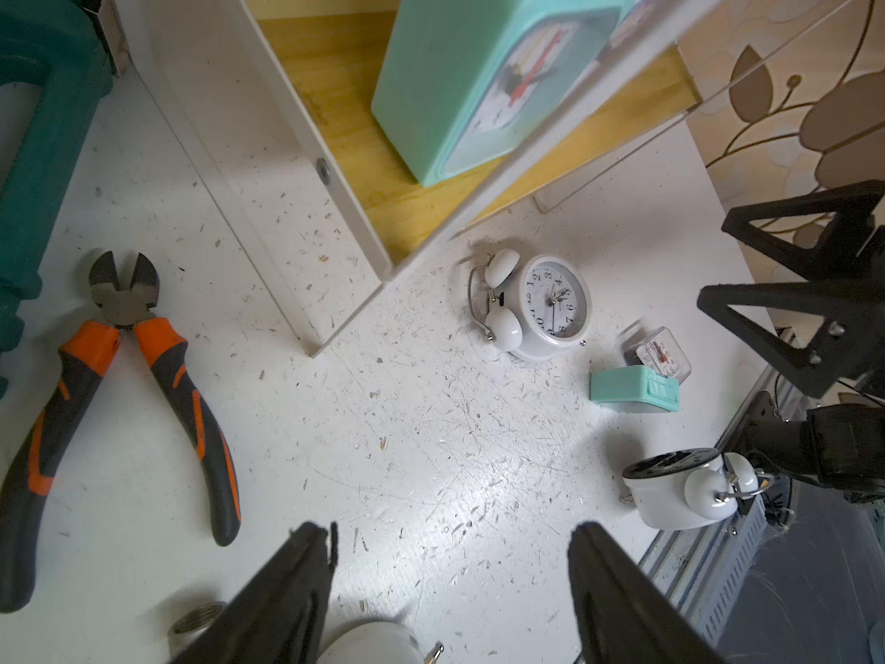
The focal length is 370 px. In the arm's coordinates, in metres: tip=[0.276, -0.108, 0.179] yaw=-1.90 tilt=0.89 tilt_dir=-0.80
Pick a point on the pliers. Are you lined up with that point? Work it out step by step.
Pliers: pixel (86, 353)
Going straight down, the gripper lands at: (322, 488)
Gap right in the image ≈ -0.121 m
Gap up in the image ≈ 0.063 m
Image right, in the arm's axes = (cos(yaw), sin(yaw)) = (cos(-1.90), sin(-1.90)) = (-0.323, -0.946)
Image up, in the arm's axes = (-sin(yaw), cos(yaw)) = (0.946, -0.323)
Move = gap right × image right + gap up × image up = -0.121 × (-0.323, -0.946) + 0.063 × (0.946, -0.323) = (0.099, 0.094) m
New position = tip + move = (0.276, -0.108) + (0.099, 0.094) = (0.375, -0.014) m
Length of the move = √(0.099² + 0.094²) = 0.137 m
Lined up (within 0.02 m)? 0.137 ≥ 0.02, so no
